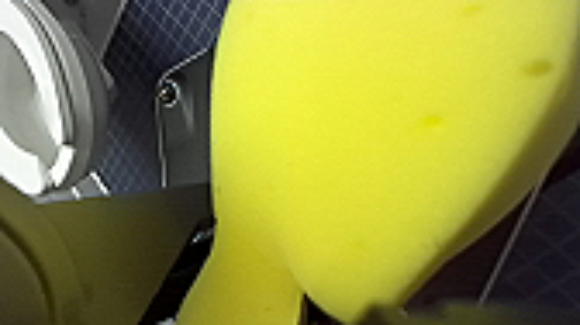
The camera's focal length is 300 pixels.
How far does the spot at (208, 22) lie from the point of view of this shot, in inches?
36.1 inches

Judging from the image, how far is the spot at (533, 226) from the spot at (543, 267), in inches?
3.1 inches

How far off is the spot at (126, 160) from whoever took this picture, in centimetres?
116.1 centimetres

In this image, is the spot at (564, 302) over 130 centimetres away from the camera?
No

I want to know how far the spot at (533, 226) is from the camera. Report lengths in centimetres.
53.2 centimetres

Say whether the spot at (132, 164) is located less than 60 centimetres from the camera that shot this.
No

